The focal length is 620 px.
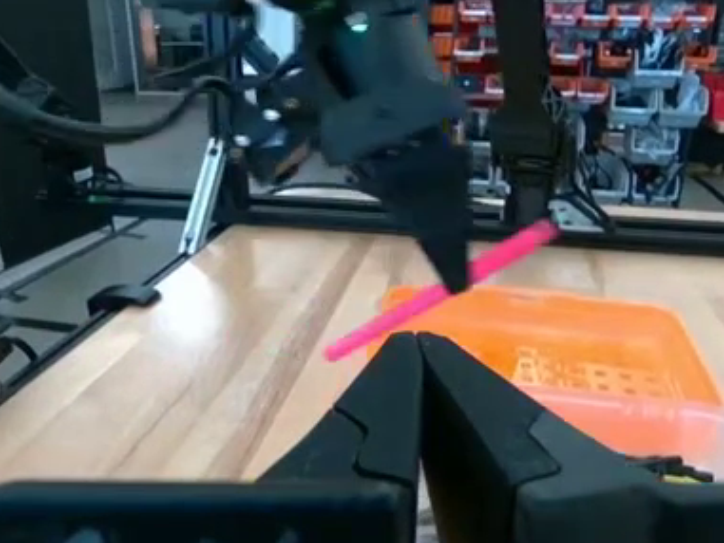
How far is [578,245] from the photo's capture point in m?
0.683

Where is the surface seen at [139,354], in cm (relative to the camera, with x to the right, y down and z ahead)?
(-16.9, 6.2, 46.8)

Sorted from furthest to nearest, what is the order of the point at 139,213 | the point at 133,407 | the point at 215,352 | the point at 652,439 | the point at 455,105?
the point at 139,213, the point at 215,352, the point at 133,407, the point at 652,439, the point at 455,105

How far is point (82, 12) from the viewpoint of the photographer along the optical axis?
103.54 inches

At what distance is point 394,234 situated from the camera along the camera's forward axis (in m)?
0.720

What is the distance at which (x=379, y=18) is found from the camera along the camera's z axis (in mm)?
286

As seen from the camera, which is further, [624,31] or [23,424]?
[624,31]

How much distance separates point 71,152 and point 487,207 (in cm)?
53.9

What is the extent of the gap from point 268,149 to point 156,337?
0.247 m

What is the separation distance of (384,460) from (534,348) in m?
0.429

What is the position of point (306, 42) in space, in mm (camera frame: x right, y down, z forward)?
(-27, -111, 295)

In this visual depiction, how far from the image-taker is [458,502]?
7.9 cm

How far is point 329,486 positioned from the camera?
0.036 metres

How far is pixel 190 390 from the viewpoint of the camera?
422mm

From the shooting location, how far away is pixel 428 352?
0.096 metres

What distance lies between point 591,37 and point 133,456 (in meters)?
2.096

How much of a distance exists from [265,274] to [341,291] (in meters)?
0.085

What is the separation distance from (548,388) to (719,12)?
206.0 centimetres

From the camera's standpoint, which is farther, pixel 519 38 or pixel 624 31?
pixel 624 31

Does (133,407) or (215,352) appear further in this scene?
(215,352)

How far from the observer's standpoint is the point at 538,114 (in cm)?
63.1

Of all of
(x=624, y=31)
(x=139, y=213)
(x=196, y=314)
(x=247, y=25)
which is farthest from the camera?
(x=624, y=31)

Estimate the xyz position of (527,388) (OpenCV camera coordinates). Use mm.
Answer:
(109, 77, 414)
